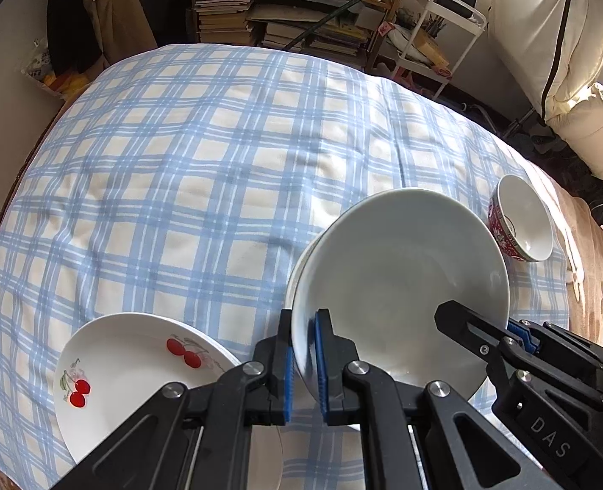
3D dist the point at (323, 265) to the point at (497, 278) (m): 0.091
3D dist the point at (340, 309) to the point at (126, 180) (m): 0.217
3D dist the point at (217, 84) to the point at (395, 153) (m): 0.229
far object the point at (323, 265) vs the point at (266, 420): point at (323, 265)
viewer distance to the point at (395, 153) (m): 0.270
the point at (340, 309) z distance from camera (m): 0.131
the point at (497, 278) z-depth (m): 0.105
